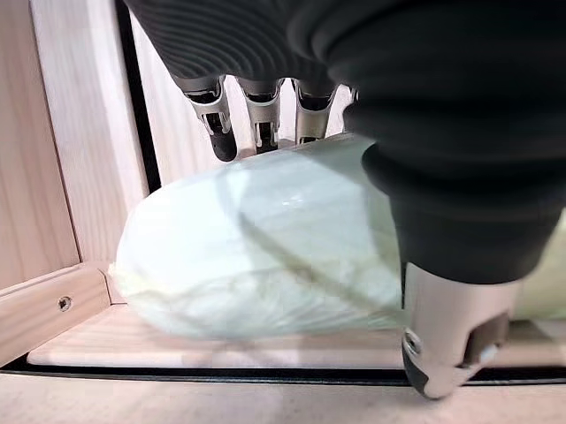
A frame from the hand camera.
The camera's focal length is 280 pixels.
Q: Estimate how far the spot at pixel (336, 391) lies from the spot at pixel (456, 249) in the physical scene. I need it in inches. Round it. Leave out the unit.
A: 3
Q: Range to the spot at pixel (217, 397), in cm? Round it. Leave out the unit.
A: 11
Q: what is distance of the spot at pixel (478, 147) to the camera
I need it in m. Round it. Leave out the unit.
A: 0.05
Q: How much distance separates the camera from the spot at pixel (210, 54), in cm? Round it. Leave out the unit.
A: 7
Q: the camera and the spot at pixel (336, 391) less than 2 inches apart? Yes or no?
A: no
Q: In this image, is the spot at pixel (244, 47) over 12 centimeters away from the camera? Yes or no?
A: no
